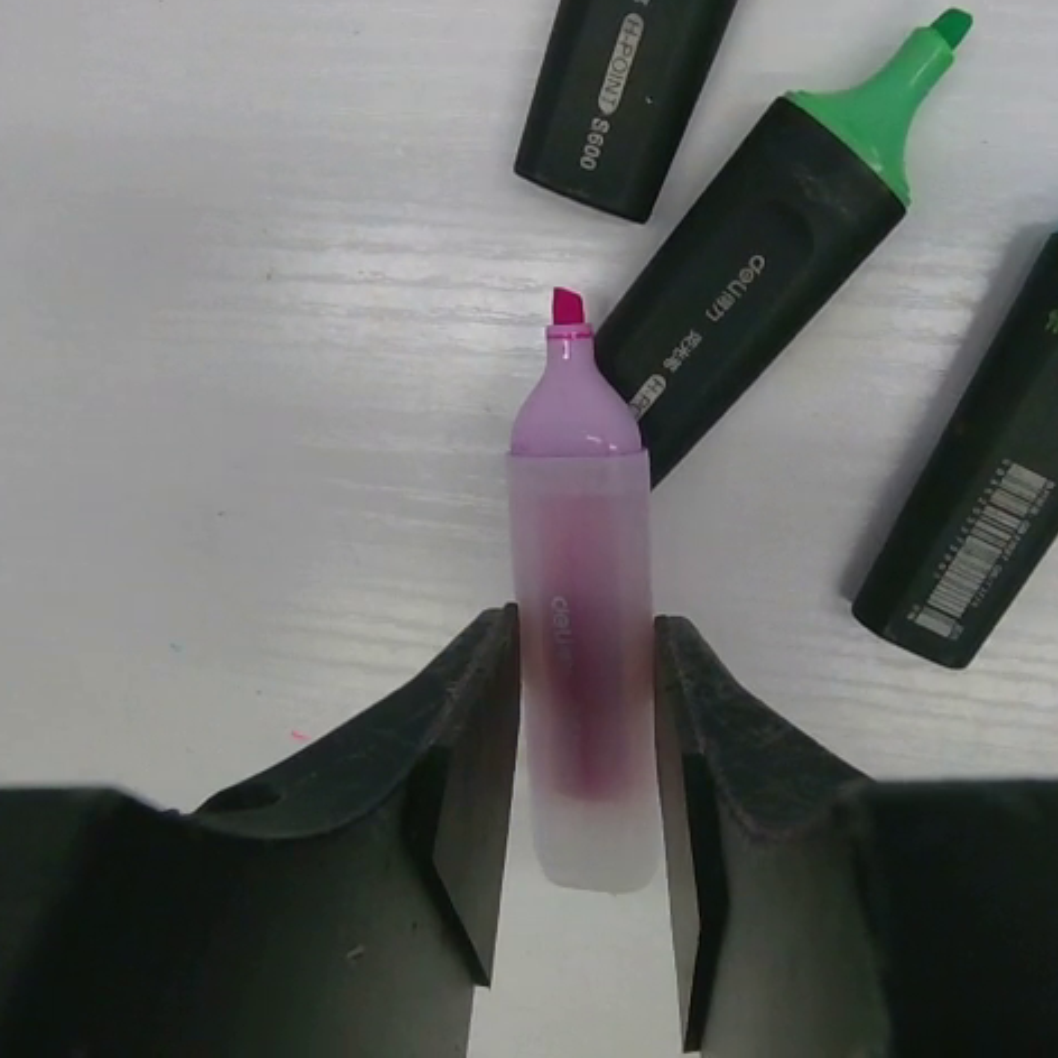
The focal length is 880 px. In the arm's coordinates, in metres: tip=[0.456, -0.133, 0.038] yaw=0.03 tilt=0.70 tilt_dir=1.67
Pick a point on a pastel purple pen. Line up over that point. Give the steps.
Pastel purple pen: pixel (579, 469)
Where the gripper would land: (588, 628)
Offset right in the picture ≈ 0.000 m
Offset up in the picture ≈ 0.029 m
Picture right, in the arm's axes = (cos(yaw), sin(yaw)) = (cos(0.03), sin(0.03)) = (1.000, 0.030)
Picture up, in the arm's axes = (-sin(yaw), cos(yaw)) = (-0.030, 1.000)
Move = offset right × picture right + offset up × picture up = 0.000 × (1.000, 0.030) + 0.029 × (-0.030, 1.000) = (-0.001, 0.029) m
Goal = tip + move = (0.456, -0.133) + (-0.001, 0.029) = (0.455, -0.104) m
Length of the move = √((-0.001)² + 0.029²) = 0.029 m
Already lined up (within 0.02 m)? 0.029 ≥ 0.02, so no
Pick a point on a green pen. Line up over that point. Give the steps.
Green pen: pixel (808, 196)
Where the gripper would land: (588, 628)
Offset right in the picture ≈ 0.035 m
Offset up in the picture ≈ 0.069 m
Picture right, in the arm's axes = (cos(yaw), sin(yaw)) = (cos(0.03), sin(0.03)) = (1.000, 0.030)
Picture up, in the arm's axes = (-sin(yaw), cos(yaw)) = (-0.030, 1.000)
Move = offset right × picture right + offset up × picture up = 0.035 × (1.000, 0.030) + 0.069 × (-0.030, 1.000) = (0.033, 0.070) m
Goal = tip + move = (0.456, -0.133) + (0.033, 0.070) = (0.489, -0.063) m
Length of the move = √(0.033² + 0.070²) = 0.077 m
Already lined up (within 0.02 m)? 0.077 ≥ 0.02, so no
